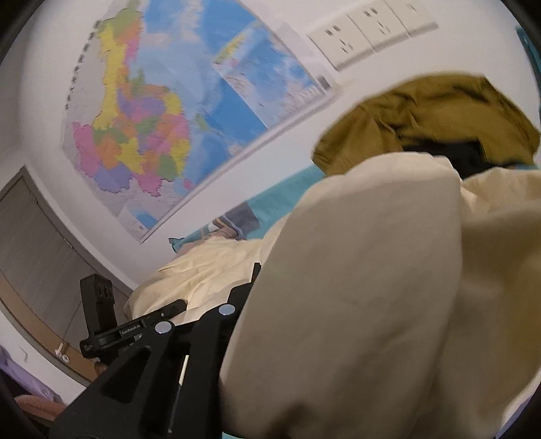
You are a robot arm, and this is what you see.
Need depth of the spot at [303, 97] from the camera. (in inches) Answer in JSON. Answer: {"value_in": 13.4}
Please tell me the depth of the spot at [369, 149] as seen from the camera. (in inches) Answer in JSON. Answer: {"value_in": 10.2}
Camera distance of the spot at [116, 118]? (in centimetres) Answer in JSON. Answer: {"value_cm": 41.4}
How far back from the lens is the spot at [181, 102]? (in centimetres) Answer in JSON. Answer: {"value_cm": 37.7}
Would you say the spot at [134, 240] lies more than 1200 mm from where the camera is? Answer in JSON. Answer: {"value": false}
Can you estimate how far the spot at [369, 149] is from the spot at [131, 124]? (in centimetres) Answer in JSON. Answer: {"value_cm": 56.7}
